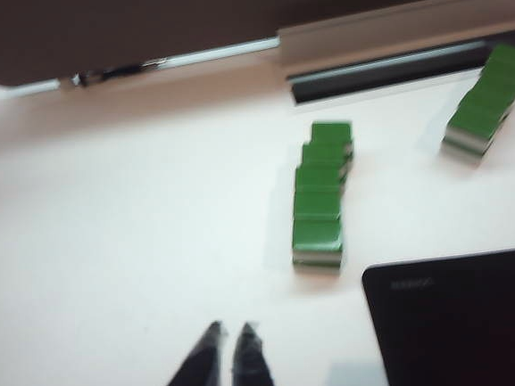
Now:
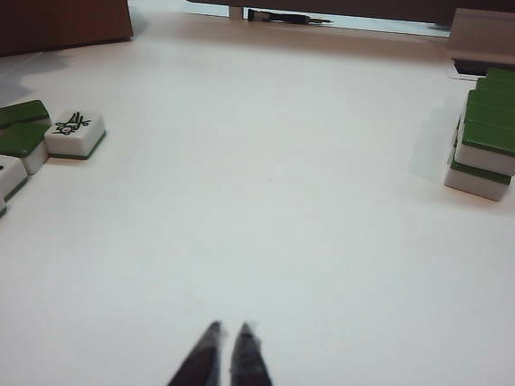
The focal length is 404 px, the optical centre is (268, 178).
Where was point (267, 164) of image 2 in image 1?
[139, 310]
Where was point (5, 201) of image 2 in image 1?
out of view
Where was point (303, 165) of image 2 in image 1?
[172, 297]
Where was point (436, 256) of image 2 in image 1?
[293, 368]
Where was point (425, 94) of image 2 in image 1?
[269, 147]
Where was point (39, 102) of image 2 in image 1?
out of view
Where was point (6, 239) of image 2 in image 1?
out of view
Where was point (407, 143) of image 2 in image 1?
[259, 227]
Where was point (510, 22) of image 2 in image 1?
[330, 28]
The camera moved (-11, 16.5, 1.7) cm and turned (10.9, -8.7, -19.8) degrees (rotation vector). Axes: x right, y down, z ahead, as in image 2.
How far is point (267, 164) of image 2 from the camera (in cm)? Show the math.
Same point in image 1: (139, 310)
Lens distortion: small
Without the rotation = (139, 310) rotated by (-10.9, 8.7, 19.8) degrees = (145, 347)
Disparity in y = 347 - 164 = 183 px
Pixels from centre = 347 - 178 = 169 px
Depth = (focal length × move down - pixels from centre × move ahead) / disparity = (404 × 16.5 - 169 × 1.7) / 183 = (6666 - 287.3) / 183 = 6378.7 / 183 = 34.9 cm
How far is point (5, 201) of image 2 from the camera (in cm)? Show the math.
Same point in image 1: out of view, so can't triangulate
Depth by eye ≈ 29.9 cm
